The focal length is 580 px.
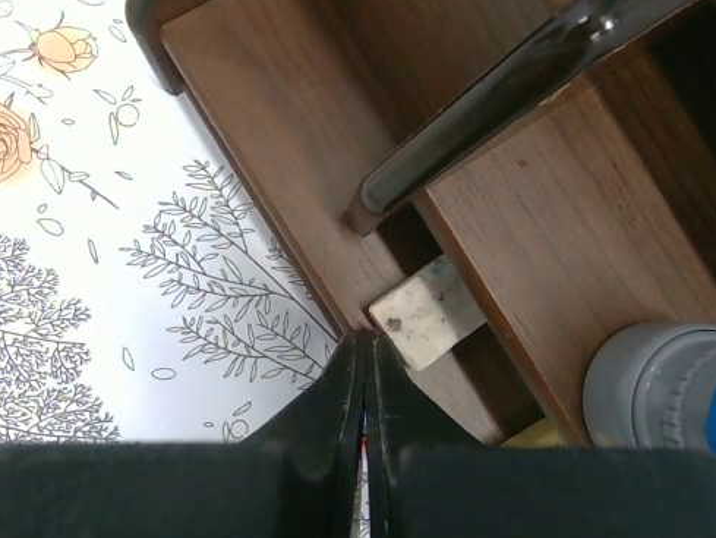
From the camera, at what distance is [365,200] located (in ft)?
0.40

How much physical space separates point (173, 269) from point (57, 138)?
5.7 centimetres

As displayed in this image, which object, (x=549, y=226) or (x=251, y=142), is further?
(x=251, y=142)

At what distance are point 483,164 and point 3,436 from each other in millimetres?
165

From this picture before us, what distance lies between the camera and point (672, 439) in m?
0.09

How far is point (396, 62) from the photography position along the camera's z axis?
0.14m

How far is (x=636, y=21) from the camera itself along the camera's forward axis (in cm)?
7.4

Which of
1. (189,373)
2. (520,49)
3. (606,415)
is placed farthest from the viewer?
(189,373)

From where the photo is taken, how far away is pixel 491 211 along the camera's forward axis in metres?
0.12

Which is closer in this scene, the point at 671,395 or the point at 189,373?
the point at 671,395

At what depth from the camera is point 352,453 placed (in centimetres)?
7.6

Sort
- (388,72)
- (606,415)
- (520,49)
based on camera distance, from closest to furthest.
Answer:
(520,49), (606,415), (388,72)

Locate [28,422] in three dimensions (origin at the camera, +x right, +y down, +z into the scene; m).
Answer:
(-0.103, 0.048, 0.180)

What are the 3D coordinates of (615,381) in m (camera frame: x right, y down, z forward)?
(0.048, 0.021, 0.106)

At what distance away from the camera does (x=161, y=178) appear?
193mm

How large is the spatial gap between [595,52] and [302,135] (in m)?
0.09

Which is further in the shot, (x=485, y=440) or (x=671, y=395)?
(x=485, y=440)

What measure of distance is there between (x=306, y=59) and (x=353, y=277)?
0.06 meters

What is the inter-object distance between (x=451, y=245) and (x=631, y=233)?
0.128 ft

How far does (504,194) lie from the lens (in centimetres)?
11.7

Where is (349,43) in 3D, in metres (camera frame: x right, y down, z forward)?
(-0.002, -0.062, 0.157)

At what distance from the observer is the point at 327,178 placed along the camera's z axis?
0.15m
